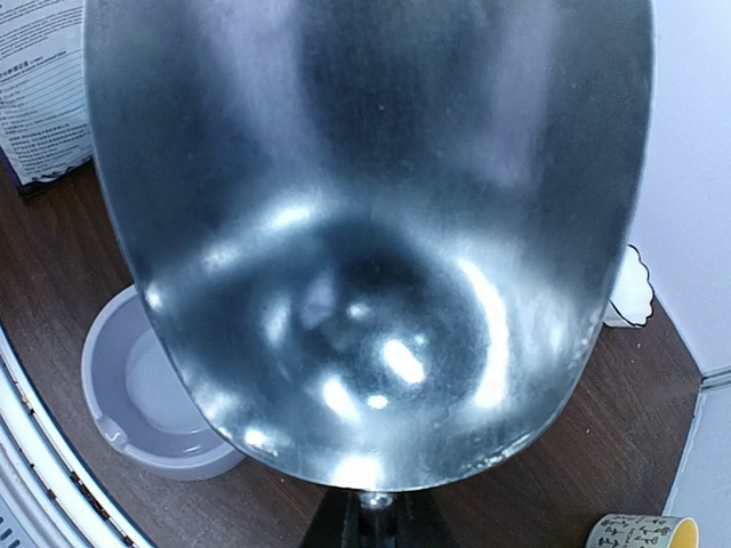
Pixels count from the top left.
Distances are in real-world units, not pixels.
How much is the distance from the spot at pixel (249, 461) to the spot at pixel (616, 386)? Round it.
The spot at pixel (249, 461) and the spot at pixel (616, 386) sit about 18 inches from each other.
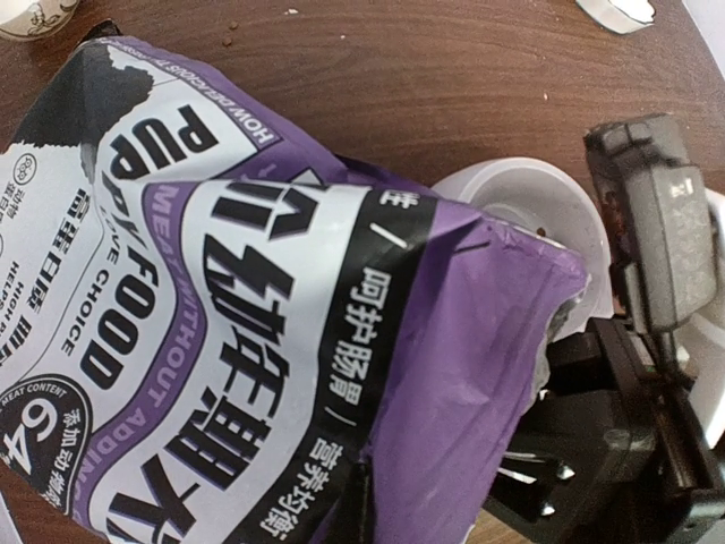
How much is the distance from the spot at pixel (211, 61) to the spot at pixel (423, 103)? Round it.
The spot at pixel (211, 61) and the spot at pixel (423, 103) sit about 7 inches from each other.
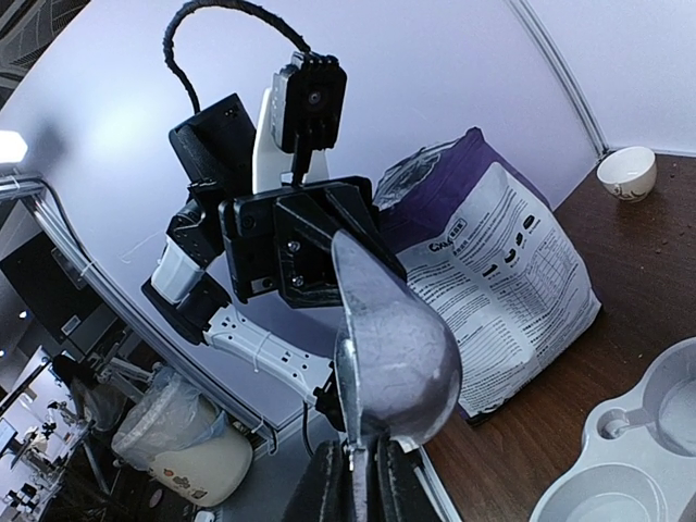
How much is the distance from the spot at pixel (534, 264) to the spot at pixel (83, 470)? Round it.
The spot at pixel (534, 264) and the spot at pixel (83, 470) sit about 160 inches from each other.
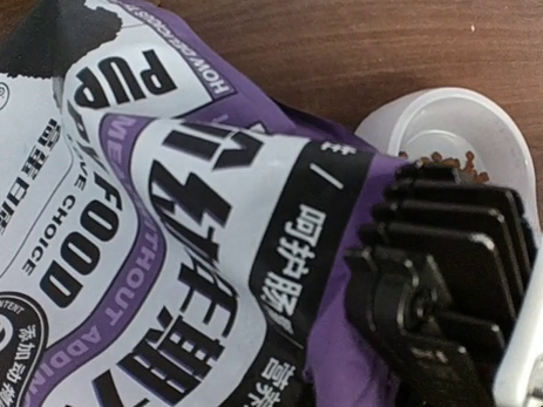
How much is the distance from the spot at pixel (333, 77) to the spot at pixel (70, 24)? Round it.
The spot at pixel (333, 77) and the spot at pixel (70, 24) sit about 8 inches from each other.
